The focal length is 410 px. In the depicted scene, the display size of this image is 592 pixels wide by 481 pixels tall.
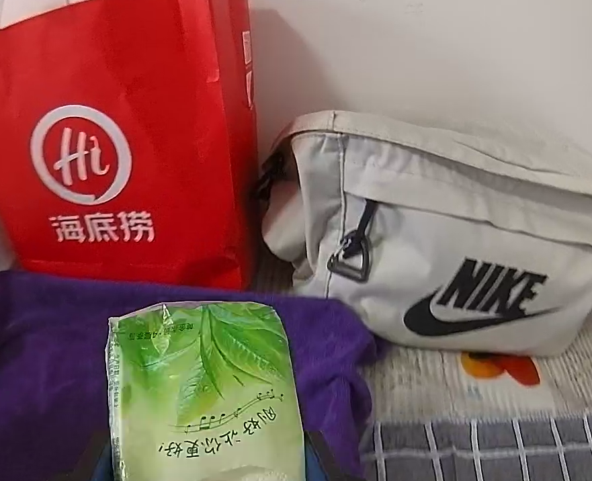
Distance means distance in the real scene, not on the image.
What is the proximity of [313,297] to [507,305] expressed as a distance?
0.529ft

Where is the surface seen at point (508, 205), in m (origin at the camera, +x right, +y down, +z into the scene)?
(0.163, -0.035, 0.288)

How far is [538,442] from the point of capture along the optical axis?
0.263 metres

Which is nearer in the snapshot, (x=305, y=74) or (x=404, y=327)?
(x=404, y=327)

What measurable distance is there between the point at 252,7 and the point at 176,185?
18.6cm

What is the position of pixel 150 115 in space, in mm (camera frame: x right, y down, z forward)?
(-94, -89, 264)

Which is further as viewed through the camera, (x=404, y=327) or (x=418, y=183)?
(x=404, y=327)

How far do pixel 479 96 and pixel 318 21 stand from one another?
0.168m

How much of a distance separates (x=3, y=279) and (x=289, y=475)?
37.1cm

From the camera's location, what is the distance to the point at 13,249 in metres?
0.338

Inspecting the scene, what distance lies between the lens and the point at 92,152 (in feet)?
0.909

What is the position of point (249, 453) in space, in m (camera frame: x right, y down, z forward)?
(-0.011, 0.054, 0.096)

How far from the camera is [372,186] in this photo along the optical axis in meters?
0.296

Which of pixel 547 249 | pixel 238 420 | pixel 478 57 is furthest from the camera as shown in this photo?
pixel 478 57

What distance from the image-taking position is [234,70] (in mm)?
287

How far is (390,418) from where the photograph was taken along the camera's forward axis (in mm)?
278

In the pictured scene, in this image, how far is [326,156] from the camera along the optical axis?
302 mm

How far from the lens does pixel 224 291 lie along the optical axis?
0.333 meters

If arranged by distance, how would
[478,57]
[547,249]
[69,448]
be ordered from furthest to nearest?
1. [478,57]
2. [547,249]
3. [69,448]

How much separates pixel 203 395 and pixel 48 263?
0.319 meters

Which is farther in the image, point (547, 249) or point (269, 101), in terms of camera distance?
point (269, 101)

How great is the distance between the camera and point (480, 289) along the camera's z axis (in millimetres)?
298

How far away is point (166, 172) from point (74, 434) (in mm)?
204
